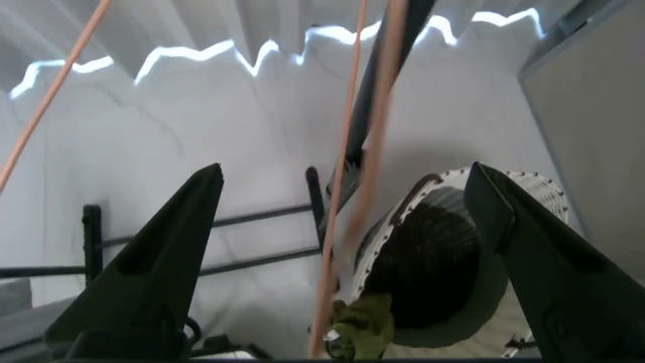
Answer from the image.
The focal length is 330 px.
Tell me the depth offset from the point at x=593, y=197 to the point at x=546, y=28. A rough figure will do.
approx. 21 centimetres
i need the depth for the point at x=103, y=156
A rough figure will do.
approx. 109 centimetres
Depth estimate for the point at x=633, y=53, please. A rough figure will do.
approx. 91 centimetres
What's the z-distance of the point at x=462, y=67 from the camera? A rough figure will do.
approx. 125 centimetres
